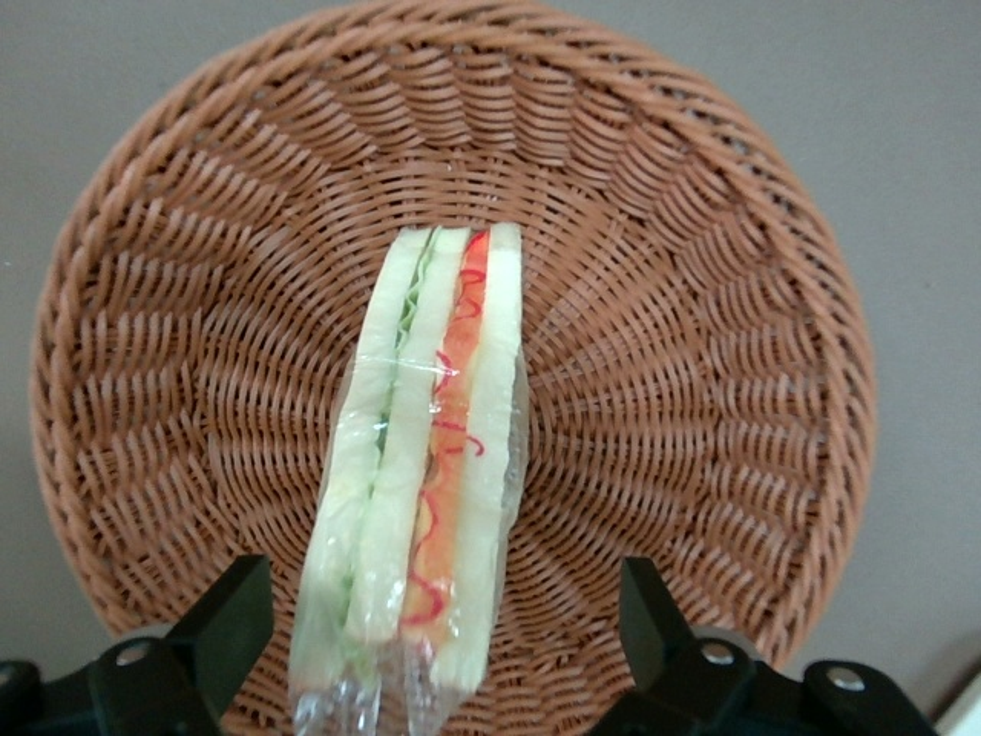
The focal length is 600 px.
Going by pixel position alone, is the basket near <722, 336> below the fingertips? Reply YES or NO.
NO
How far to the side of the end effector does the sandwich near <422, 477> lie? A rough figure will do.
left: 7 mm
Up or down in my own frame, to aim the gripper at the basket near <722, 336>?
up
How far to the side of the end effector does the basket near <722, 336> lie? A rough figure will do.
right: 102 mm
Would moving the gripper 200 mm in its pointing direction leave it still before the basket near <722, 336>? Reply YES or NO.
NO
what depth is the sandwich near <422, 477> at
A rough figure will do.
159 mm
